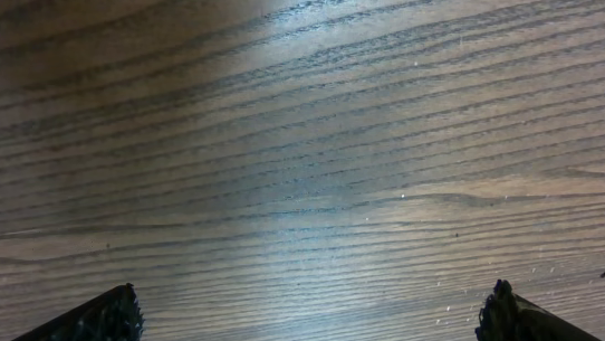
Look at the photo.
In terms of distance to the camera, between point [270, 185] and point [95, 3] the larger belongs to point [270, 185].
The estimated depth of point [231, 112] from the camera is five inches.
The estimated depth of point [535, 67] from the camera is six inches.
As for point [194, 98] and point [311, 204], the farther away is point [311, 204].
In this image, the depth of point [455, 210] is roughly seven inches.
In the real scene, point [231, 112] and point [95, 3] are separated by two inches, point to point.
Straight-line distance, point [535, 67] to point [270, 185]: five inches.
